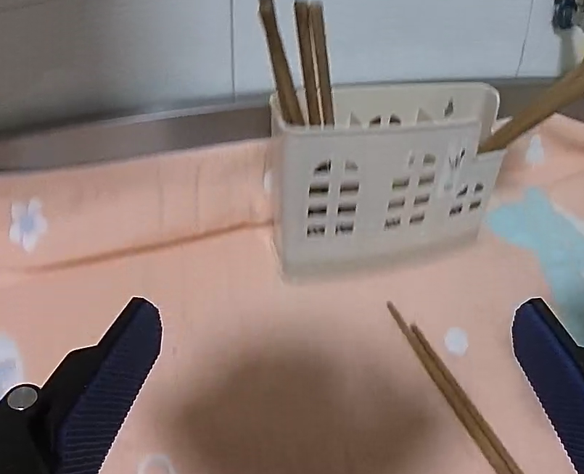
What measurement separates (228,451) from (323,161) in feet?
0.66

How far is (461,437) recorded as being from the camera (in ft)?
0.85

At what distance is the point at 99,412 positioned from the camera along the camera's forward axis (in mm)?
83

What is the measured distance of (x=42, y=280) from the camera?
358mm

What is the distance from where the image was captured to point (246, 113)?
1.218 ft

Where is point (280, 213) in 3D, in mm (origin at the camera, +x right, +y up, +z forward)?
(-9, 18, 335)

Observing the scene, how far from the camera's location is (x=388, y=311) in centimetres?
34.7

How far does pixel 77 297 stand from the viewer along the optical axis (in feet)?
1.14

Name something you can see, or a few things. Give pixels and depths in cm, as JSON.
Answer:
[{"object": "towel", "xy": [202, 232], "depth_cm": 39.8}, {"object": "cream utensil caddy", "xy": [381, 185], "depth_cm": 31.8}]

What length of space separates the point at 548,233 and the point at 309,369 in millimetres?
295

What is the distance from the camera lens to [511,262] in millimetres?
386

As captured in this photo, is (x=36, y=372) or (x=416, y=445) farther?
(x=36, y=372)

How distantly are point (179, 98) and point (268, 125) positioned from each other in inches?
3.29

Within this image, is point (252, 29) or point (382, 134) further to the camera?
point (252, 29)

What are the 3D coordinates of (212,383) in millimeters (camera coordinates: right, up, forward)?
(-56, -102, 297)

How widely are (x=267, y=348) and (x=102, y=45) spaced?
275 millimetres

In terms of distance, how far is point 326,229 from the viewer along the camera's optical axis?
340 mm
